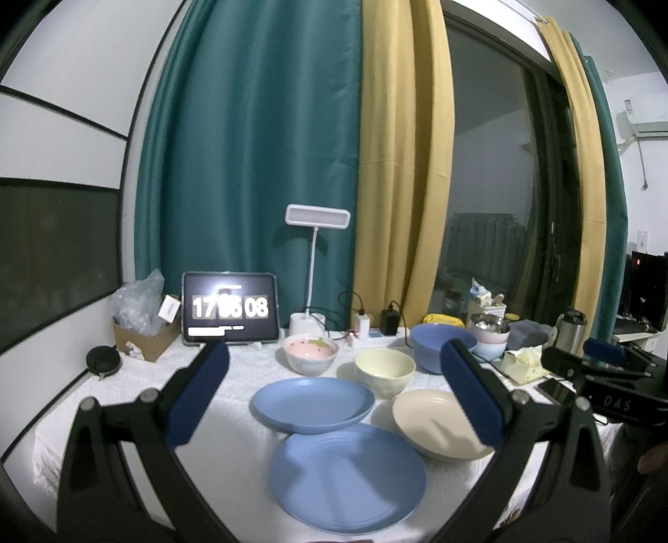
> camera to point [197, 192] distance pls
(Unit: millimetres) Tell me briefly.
Point [197, 192] has a depth from the camera of 563 mm.
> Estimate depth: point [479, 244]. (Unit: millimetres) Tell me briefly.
Point [479, 244] sits 1111 mm from the camera.
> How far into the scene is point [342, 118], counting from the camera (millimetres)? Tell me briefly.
Seen from the camera, point [342, 118] lies at a depth of 611 mm.
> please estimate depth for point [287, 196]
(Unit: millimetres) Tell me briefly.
From the lens, point [287, 196] is about 607 mm away.
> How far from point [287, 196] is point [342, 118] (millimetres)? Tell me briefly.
Taking depth into account, point [342, 118] and point [287, 196] are 269 mm apart.
